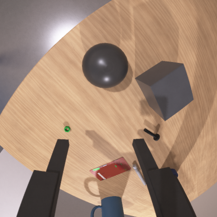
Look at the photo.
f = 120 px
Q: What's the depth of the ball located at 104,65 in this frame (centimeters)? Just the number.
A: 11.6
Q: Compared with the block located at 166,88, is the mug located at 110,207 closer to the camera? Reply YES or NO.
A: NO
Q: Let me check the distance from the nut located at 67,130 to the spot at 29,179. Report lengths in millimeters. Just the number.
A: 1605
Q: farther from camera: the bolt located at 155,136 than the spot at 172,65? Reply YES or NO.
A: YES
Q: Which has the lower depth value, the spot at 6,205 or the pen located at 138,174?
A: pen located at 138,174
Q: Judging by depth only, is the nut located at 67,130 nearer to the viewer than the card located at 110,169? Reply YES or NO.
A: YES
